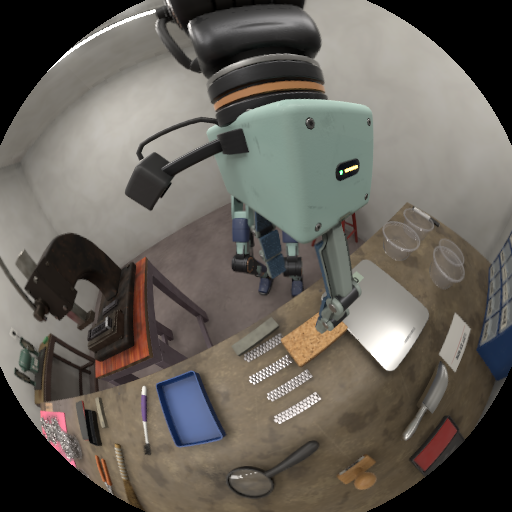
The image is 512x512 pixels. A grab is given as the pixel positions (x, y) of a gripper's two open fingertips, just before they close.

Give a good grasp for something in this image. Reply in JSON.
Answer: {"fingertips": [[346, 487], [376, 464]]}

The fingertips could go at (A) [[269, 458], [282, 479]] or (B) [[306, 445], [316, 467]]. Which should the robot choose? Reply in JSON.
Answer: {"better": "A", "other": "finger_hits_object"}

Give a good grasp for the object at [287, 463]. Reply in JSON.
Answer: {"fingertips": [[271, 461], [273, 495]]}

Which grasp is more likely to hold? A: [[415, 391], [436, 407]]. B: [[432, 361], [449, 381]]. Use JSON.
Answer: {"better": "A", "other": "off_balance"}

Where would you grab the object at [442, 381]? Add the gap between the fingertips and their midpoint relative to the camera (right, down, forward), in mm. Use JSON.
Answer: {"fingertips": [[409, 404], [431, 416]], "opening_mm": 75, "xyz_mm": [290, 272, 91]}

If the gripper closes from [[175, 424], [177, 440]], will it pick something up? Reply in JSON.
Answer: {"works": false, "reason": "too_narrow"}

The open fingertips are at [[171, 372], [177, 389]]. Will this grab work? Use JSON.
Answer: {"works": true}

